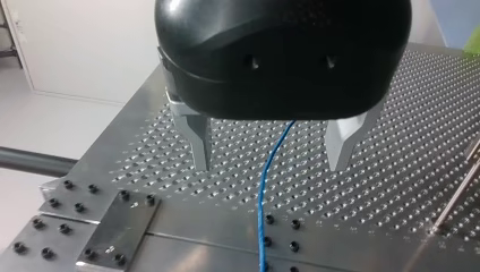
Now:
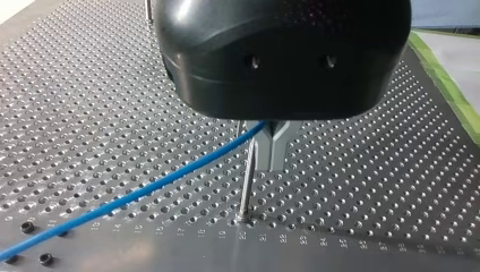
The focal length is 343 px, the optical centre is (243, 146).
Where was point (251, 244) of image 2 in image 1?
[453, 251]
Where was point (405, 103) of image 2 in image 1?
out of view
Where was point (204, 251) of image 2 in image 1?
[415, 253]
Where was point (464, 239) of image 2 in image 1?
out of view
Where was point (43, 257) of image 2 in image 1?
[292, 243]
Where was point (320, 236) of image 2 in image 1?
out of view
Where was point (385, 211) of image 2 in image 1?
out of view
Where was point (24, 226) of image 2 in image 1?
[267, 217]
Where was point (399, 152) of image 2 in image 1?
out of view
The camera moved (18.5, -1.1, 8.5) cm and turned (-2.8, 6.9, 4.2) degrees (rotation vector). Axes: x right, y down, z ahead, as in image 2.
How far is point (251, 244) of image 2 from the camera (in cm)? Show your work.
Same point in image 1: (453, 251)
Lens distortion: small
With the camera's turn undone = (453, 251) rotated by (2.8, -6.9, -4.2) degrees = (404, 214)
Shift in x = 404 - 251 = 153 px
Pixels from centre = 404 - 243 = 161 px
Depth = (focal length * move right - pixels from centre * move ahead) / shift = (343 * 18.5 - 161 * 8.5) / 153 = (6345.5 - 1368.5) / 153 = 4977 / 153 = 32.5 cm
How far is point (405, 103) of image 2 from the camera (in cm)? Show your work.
Same point in image 1: out of view, so can't triangulate
Depth: about 55.9 cm
